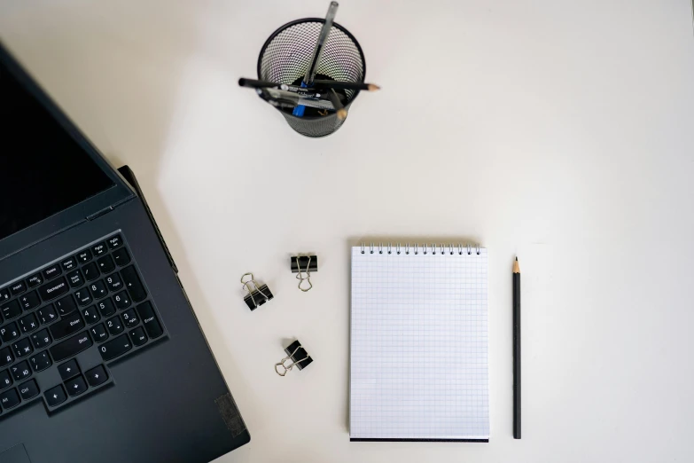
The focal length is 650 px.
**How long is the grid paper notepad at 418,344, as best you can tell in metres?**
0.204 metres

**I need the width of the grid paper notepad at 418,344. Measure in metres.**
0.143 metres

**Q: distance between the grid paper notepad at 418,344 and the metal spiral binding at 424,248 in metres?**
0.102 metres

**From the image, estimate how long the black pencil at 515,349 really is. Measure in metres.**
0.193 metres

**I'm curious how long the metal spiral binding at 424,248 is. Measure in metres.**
0.126 metres

